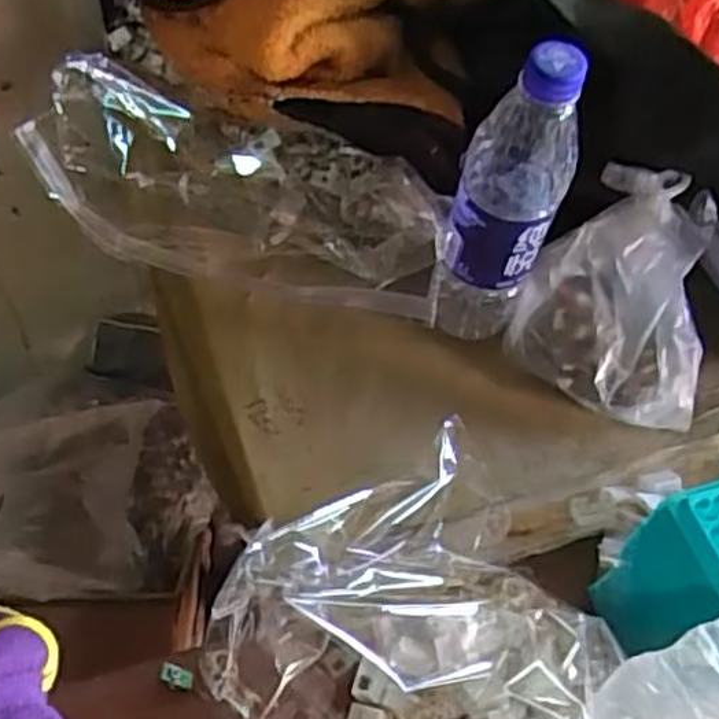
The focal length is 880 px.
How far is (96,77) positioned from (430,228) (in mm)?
241

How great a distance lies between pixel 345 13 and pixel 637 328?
309mm

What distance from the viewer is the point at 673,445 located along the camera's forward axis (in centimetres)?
63.2

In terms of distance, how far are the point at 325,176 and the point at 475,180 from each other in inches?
5.84

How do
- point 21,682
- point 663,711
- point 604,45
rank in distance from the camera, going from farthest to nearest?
point 604,45
point 663,711
point 21,682

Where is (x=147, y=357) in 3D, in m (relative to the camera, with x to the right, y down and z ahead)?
(-0.253, -0.002, 1.037)

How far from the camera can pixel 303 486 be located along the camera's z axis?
1.917ft

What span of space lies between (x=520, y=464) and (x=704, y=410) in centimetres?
15.0

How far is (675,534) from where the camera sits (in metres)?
0.499

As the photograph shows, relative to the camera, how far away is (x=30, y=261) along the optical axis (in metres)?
0.886

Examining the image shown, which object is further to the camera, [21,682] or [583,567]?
[583,567]

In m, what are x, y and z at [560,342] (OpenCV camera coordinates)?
(0.148, -0.012, 0.654)

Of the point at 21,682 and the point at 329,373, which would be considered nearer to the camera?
the point at 21,682

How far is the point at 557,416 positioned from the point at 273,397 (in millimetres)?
201

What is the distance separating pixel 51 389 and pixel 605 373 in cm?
63.6

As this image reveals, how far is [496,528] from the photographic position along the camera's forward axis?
1.927ft

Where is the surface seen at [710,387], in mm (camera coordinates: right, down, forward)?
(259, 21, 660)

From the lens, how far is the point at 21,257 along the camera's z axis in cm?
88.3

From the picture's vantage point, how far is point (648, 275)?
613mm

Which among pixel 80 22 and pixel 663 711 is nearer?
pixel 663 711

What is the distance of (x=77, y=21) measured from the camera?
2.300ft

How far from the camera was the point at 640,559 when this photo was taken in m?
0.530

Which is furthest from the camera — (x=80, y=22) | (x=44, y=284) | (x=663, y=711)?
(x=44, y=284)
